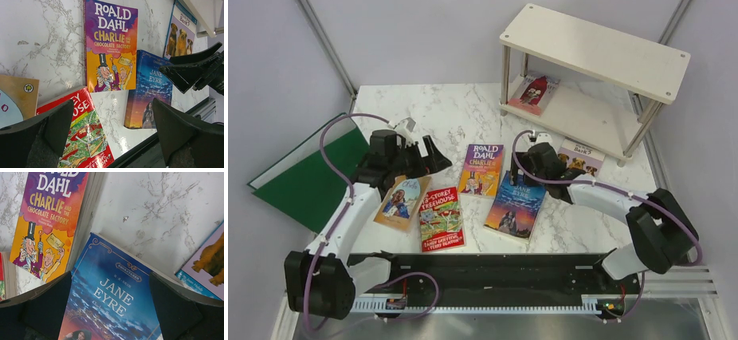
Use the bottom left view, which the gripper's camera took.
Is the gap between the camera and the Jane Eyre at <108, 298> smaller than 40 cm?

yes

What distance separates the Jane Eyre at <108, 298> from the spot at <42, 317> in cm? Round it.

approximately 11 cm

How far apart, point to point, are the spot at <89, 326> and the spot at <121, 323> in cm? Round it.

approximately 5 cm

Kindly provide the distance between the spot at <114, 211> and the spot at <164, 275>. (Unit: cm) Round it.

approximately 12 cm

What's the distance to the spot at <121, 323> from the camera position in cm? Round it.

approximately 18 cm

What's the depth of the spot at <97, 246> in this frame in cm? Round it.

approximately 19 cm

